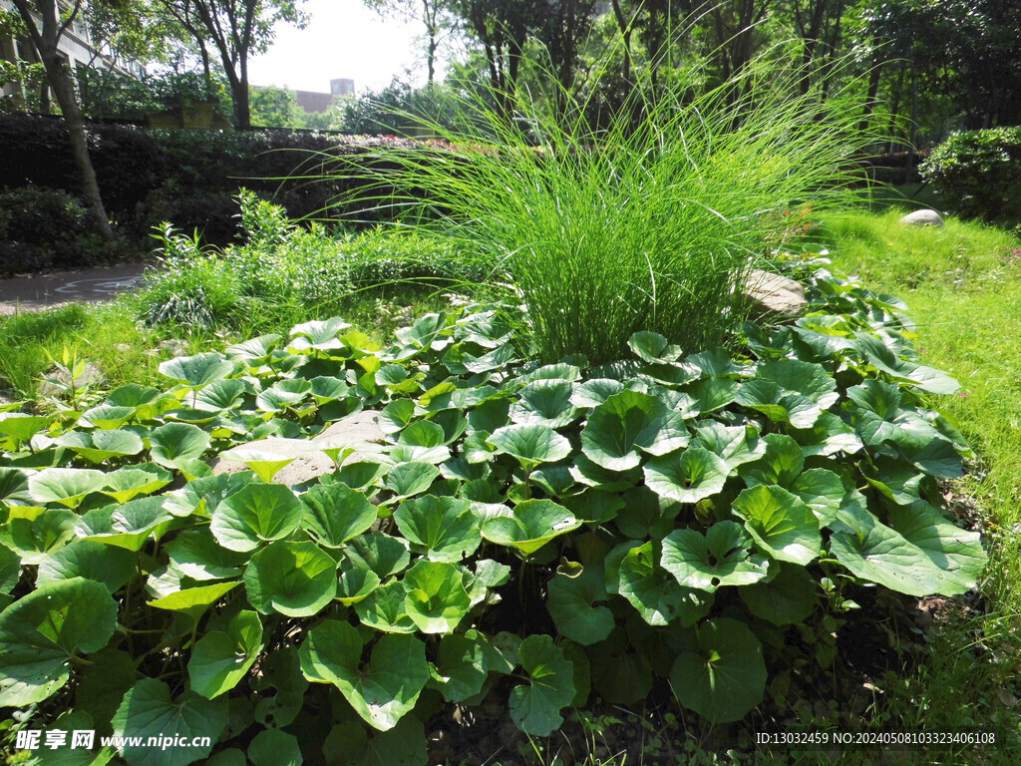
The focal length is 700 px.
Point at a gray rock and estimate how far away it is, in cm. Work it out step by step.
Position in the image: (311, 450)
Opposite edges: (213, 474), (381, 431)
Span in pixels = sqrt((381 - 213)**2 + (474 - 431)**2) = 173 px
Physical span ~ 32.9 cm
Distance = focal length * physical span / span in pixels = 700 * 32.9 / 173 = 133.1 cm
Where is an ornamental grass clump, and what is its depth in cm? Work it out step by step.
Position in the image: (629, 201)
Opposite edges: (380, 205), (861, 144)
Span in pixels = sqrt((861 - 380)**2 + (205 - 144)**2) = 485 px
Physical span ~ 116.1 cm
Distance = focal length * physical span / span in pixels = 700 * 116.1 / 485 = 167.6 cm
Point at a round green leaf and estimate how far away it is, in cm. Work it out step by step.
Position in the image: (888, 557)
Opposite edges: (834, 528), (961, 591)
Span in pixels = sqrt((961 - 834)**2 + (591 - 528)**2) = 142 px
Physical span ~ 21.8 cm
Distance = focal length * physical span / span in pixels = 700 * 21.8 / 142 = 107.5 cm
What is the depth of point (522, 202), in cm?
157.1
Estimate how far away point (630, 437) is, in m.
1.217
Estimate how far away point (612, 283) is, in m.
1.542
